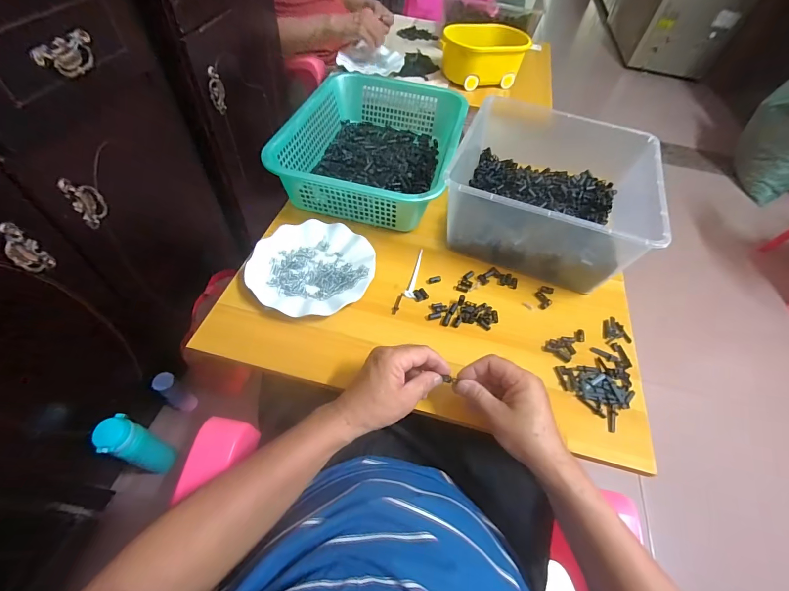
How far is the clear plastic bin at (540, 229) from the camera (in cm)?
59.7
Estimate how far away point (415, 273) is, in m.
0.570
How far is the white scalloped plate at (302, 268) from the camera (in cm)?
55.0
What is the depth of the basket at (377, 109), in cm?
69.0
